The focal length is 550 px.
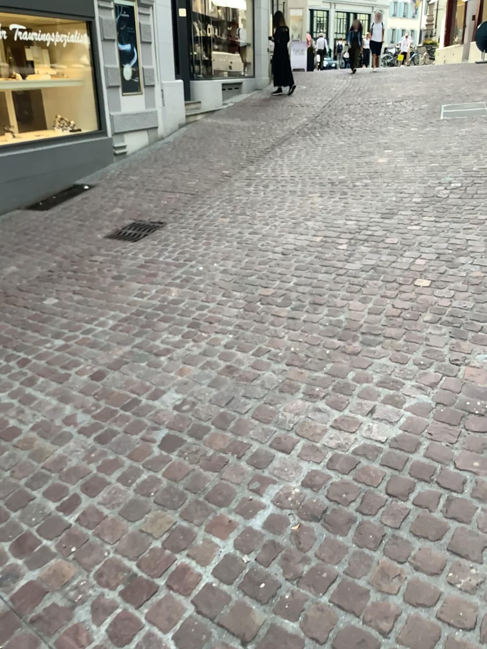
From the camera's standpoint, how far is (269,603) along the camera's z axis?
4.99 feet

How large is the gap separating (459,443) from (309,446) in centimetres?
55

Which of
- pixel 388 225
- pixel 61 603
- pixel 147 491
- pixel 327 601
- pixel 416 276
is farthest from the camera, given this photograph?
pixel 388 225

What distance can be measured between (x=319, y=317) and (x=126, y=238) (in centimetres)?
242

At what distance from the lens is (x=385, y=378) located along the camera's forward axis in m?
2.45

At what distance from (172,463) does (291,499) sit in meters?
0.49

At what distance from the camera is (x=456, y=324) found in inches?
112

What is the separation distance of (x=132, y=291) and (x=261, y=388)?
1.55 meters

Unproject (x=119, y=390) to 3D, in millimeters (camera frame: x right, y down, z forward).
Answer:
(-584, 346, 2584)

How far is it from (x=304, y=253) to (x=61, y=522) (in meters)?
2.62

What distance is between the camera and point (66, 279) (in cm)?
409

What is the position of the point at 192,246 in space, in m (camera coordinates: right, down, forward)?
(-0.40, -0.58, 4.42)

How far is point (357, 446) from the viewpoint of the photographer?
80.9 inches

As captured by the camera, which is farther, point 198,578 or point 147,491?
point 147,491

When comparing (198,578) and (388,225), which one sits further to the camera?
(388,225)

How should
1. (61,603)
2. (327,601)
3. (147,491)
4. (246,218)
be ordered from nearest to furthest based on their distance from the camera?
(327,601), (61,603), (147,491), (246,218)

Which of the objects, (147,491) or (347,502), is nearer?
(347,502)

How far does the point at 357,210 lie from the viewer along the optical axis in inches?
183

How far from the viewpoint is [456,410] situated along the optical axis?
219 cm

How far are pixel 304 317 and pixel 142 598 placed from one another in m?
1.82

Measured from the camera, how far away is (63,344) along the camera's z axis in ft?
10.1

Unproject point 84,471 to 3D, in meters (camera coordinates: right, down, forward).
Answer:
(-0.61, 0.59, 2.10)

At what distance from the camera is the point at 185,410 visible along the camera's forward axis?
2.38 m
